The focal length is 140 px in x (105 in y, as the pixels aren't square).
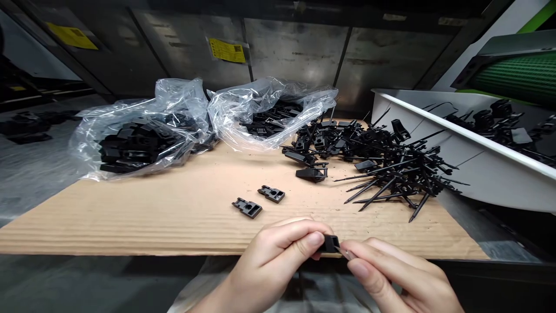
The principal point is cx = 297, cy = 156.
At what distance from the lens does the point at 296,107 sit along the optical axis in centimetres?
40.5

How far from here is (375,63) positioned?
0.39m

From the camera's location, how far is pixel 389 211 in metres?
0.20

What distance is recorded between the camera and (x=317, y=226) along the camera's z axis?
0.12 meters

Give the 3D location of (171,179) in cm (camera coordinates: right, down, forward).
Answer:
(-20.2, 4.9, 22.1)

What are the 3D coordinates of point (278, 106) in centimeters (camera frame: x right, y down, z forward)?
(-5.5, -19.6, 40.7)

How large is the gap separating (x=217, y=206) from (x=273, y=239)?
4.61 inches

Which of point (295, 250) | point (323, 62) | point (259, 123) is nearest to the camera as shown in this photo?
point (295, 250)

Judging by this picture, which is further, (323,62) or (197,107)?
(323,62)

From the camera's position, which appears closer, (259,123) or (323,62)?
(259,123)

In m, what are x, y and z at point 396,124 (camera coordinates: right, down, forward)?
(0.184, -0.077, 0.257)

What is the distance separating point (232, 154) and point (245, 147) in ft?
0.20

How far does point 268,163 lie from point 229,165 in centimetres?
7.1

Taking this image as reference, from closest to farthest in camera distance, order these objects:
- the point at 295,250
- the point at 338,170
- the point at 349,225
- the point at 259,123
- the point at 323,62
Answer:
the point at 295,250, the point at 349,225, the point at 338,170, the point at 259,123, the point at 323,62

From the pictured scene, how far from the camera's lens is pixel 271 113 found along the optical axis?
1.256 ft

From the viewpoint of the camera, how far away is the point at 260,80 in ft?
1.05

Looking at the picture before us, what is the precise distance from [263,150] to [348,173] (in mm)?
165

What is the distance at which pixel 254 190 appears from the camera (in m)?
0.21

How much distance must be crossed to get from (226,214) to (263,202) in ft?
0.16

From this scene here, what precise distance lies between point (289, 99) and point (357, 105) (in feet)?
0.94

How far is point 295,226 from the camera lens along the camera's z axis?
12.0 centimetres

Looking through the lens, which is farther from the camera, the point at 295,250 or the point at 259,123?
the point at 259,123

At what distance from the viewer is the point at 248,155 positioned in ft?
0.92
